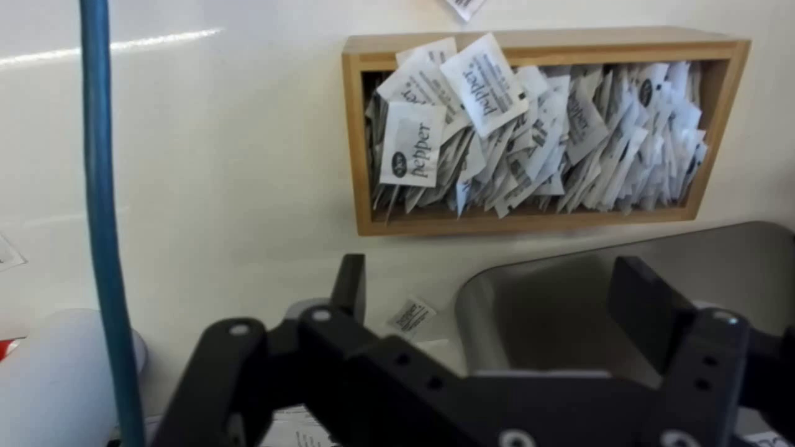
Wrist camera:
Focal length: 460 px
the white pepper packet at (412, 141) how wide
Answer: 2.6 cm.
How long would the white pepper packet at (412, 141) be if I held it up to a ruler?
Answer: 3.7 cm.
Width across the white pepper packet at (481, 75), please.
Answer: 2.5 cm.
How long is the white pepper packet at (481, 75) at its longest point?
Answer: 3.7 cm.
